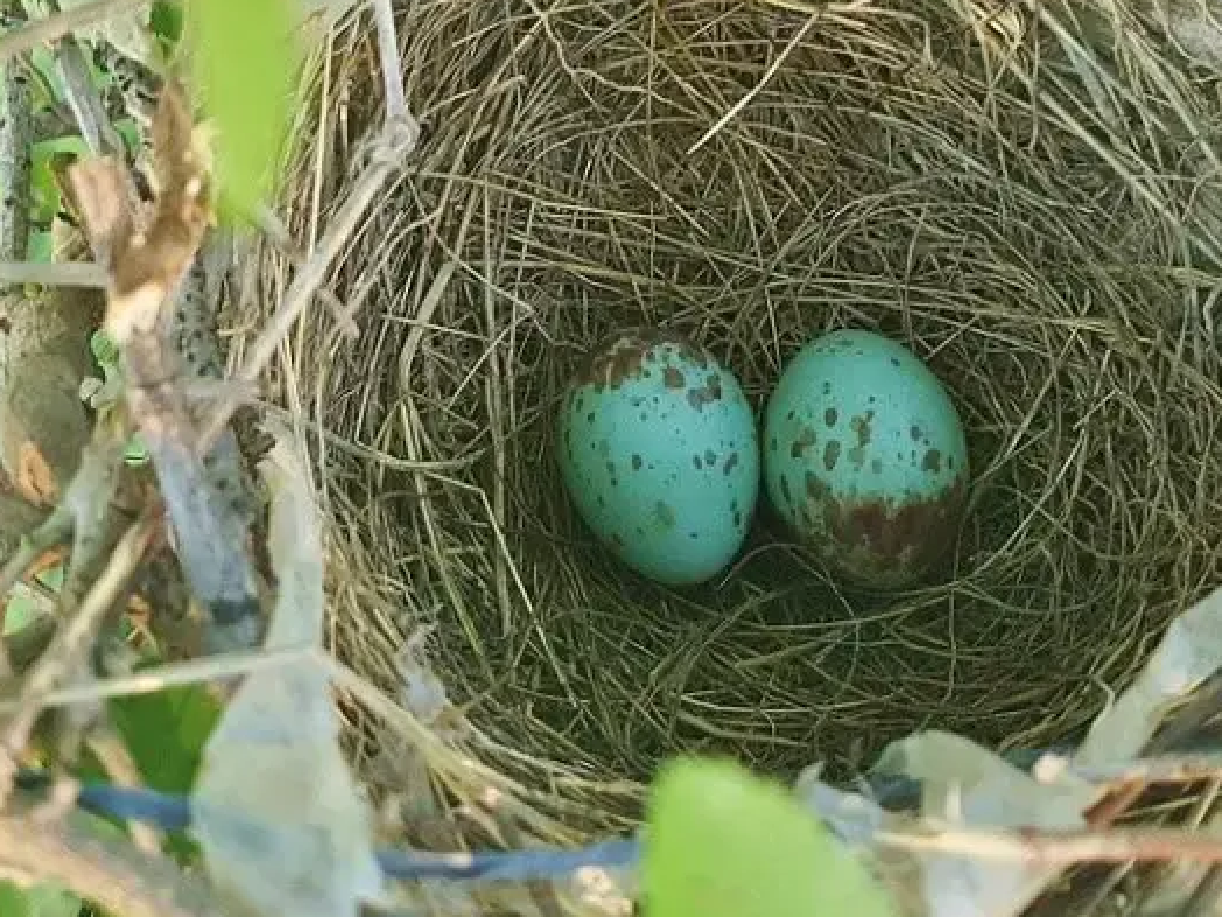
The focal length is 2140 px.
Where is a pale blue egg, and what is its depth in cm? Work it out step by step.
Location: (866, 458)
Endpoints: (829, 334), (903, 584)
Size in pixels = √((903 − 829)² + (584 − 334)²) = 261 px
Actual size ≈ 2.6 cm
Distance = focal length × actual size ÷ size in pixels = 2140 × 2.6 ÷ 261 = 21.3 cm
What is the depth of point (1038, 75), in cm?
21.1
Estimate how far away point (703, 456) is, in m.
0.215
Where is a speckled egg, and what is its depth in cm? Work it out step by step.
Location: (661, 456)
Endpoints: (628, 334), (696, 582)
Size in pixels = √((696 − 628)² + (582 − 334)²) = 257 px
Actual size ≈ 2.6 cm
Distance = focal length × actual size ÷ size in pixels = 2140 × 2.6 ÷ 257 = 21.6 cm
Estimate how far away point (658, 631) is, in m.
0.220
